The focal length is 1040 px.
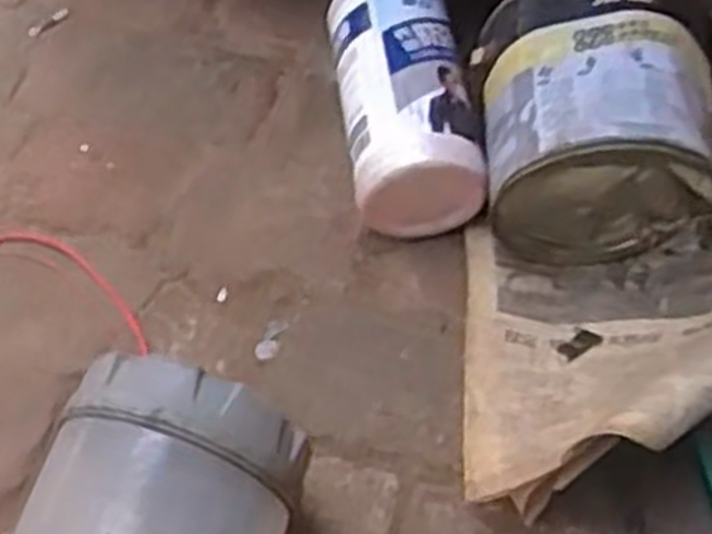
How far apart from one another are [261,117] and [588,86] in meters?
0.29

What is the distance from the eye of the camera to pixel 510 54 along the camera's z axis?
0.74m

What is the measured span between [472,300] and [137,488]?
31.2cm

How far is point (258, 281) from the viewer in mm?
787

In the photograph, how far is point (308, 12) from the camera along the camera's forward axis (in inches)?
37.57

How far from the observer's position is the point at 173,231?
2.671ft

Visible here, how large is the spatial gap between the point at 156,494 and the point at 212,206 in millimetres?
328

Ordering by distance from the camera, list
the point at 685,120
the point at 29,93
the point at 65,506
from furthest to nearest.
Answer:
the point at 29,93, the point at 685,120, the point at 65,506

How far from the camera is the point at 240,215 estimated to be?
81.8 cm

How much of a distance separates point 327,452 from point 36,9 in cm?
52.2

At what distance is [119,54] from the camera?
925mm

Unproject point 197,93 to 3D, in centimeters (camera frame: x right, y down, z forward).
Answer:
(-13.9, -15.0, 89.8)

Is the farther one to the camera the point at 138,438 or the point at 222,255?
the point at 222,255

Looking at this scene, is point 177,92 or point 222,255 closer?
point 222,255

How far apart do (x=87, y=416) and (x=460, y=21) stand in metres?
0.47

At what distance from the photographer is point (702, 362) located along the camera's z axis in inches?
25.87

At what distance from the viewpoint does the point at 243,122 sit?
34.46 inches

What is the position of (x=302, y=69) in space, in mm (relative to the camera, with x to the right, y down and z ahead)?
(-49, -173, 921)

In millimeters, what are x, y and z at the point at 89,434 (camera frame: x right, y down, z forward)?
(-148, 93, 559)

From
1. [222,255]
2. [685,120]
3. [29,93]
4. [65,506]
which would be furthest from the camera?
[29,93]

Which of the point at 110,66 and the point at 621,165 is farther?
the point at 110,66

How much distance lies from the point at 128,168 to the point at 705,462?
1.600 feet

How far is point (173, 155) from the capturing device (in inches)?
33.70
